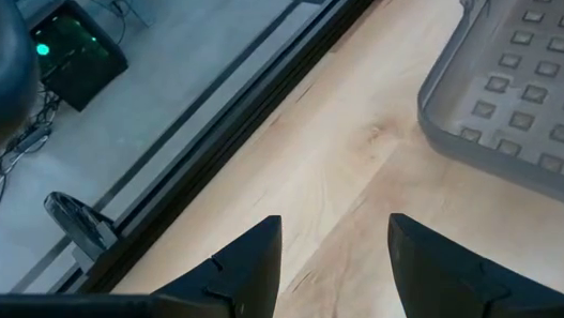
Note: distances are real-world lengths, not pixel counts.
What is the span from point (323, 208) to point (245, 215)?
0.159ft

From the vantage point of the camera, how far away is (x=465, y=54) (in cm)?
18.4

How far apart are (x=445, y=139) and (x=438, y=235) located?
3.42 inches

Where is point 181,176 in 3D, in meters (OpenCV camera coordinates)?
(-0.063, 0.011, 0.221)

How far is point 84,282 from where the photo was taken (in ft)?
0.662

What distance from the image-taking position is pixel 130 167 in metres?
1.729

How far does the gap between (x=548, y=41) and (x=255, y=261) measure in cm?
20.4

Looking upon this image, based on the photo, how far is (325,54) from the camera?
0.856ft

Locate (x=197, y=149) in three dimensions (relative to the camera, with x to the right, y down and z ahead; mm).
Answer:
(-55, -6, 231)

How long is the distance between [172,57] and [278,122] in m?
2.133

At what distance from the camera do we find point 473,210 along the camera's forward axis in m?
0.153

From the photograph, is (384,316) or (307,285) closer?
(384,316)

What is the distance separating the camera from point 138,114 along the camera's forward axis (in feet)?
6.470

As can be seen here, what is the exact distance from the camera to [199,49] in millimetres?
2098

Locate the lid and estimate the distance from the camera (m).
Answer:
(560,93), 0.160 m

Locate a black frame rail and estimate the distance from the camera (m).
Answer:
[228, 136], 0.232 m

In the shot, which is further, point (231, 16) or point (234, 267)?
point (231, 16)

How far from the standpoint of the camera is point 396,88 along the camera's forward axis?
21.3 centimetres

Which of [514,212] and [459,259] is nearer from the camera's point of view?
[459,259]
